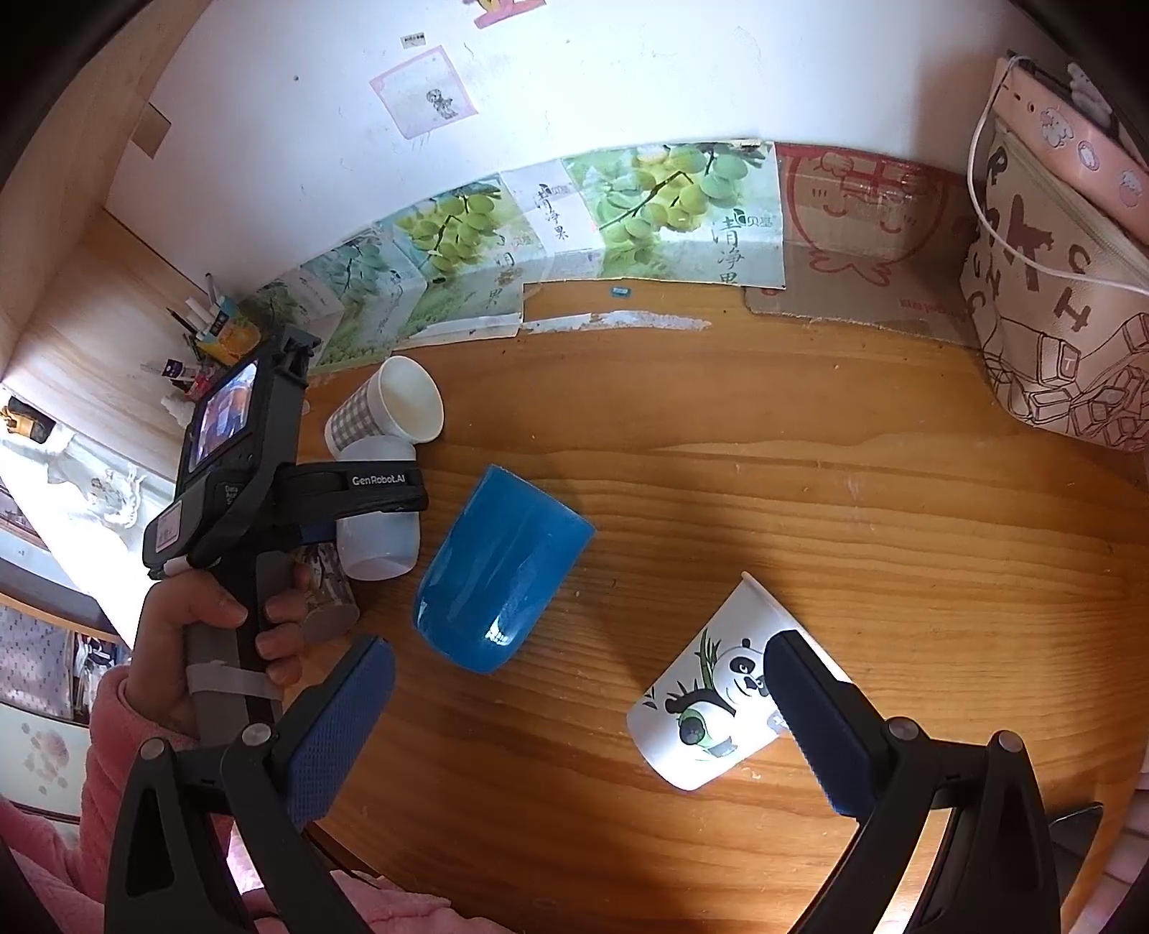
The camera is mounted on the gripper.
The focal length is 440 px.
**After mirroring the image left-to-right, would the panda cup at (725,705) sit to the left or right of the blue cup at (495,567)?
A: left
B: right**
A: left

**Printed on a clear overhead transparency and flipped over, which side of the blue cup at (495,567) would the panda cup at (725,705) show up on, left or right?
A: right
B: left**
B: left

